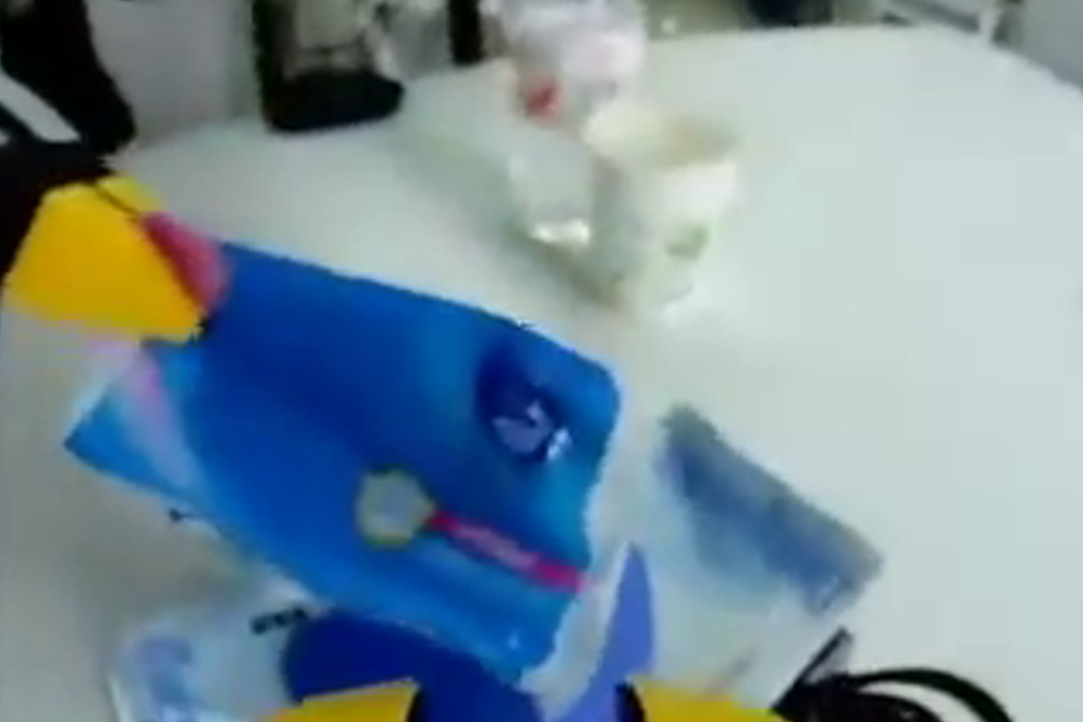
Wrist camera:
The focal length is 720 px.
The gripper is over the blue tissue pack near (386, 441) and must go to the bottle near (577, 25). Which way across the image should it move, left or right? right
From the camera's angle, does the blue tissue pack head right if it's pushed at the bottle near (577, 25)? yes
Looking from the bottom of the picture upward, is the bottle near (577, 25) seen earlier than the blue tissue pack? no
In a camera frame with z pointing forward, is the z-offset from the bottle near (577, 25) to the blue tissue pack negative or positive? negative
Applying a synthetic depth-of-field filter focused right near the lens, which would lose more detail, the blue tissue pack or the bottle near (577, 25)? the bottle
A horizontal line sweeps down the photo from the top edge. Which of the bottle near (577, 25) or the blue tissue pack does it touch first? the bottle
